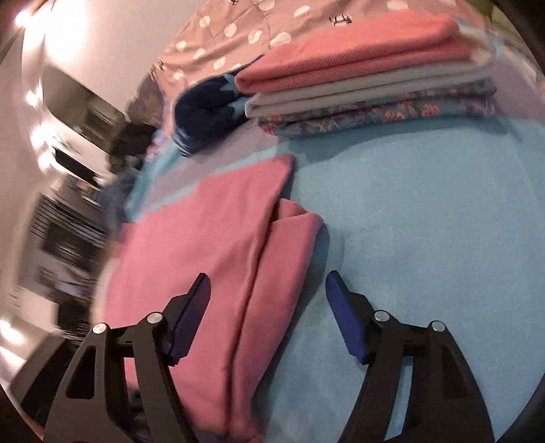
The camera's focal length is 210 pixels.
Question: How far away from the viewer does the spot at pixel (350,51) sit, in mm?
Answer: 104 mm

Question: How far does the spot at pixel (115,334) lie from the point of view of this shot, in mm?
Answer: 60 mm

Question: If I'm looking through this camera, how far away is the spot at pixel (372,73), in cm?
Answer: 10.8 cm

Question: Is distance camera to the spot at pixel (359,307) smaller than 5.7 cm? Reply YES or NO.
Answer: NO

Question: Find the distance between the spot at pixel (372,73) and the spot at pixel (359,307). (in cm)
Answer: 15.0 cm

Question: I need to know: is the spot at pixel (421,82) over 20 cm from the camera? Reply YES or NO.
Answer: NO

